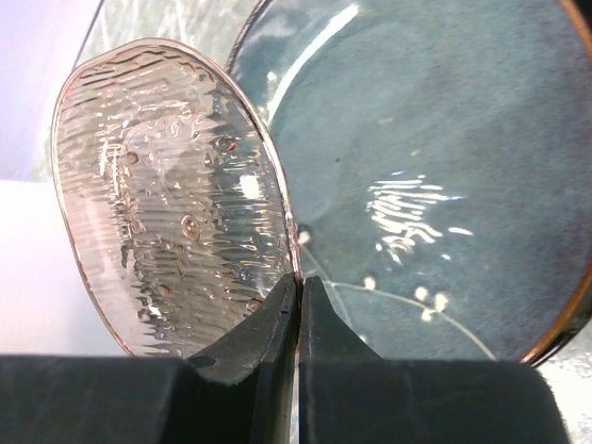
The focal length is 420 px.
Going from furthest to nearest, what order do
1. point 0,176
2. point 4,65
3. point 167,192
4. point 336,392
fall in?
1. point 0,176
2. point 4,65
3. point 167,192
4. point 336,392

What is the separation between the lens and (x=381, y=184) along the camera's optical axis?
199 millimetres

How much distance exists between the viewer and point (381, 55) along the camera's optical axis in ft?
0.616

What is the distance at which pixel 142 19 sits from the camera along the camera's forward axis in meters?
0.414

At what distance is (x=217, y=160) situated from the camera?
0.518 ft

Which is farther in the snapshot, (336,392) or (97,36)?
(97,36)

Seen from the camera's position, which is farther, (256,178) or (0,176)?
(0,176)

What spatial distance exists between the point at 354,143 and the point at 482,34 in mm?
78

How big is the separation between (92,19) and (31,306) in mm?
346

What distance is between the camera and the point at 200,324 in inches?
7.14

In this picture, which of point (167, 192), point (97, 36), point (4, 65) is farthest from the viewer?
point (4, 65)

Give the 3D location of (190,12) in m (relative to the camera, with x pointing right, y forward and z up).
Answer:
(-0.088, 0.356, 0.175)

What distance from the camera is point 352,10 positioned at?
0.623 feet

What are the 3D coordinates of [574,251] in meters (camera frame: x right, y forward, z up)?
(0.090, 0.130, -0.010)

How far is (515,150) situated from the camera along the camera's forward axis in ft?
0.471

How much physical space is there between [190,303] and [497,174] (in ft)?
0.445

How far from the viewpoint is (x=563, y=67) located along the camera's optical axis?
0.417 feet

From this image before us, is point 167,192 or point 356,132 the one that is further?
point 356,132

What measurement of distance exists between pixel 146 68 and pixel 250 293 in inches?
3.67

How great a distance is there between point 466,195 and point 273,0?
0.459ft

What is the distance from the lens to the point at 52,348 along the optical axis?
1.067ft

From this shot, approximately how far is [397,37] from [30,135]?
2.187 ft

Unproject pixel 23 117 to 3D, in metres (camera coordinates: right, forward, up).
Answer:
(-0.396, 0.626, 0.152)
